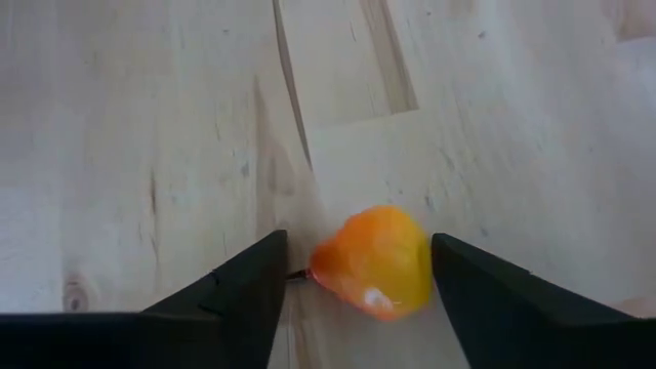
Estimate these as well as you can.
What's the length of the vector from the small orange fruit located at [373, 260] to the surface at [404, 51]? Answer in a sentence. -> It's about 3 in.
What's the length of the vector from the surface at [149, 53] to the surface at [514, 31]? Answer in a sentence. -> It's about 6 in.
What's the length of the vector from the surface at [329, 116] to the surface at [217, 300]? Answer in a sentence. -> It's about 3 in.
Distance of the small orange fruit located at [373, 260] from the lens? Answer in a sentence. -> I'd say 3 in.
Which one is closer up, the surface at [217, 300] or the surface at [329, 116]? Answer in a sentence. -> That's the surface at [217, 300].
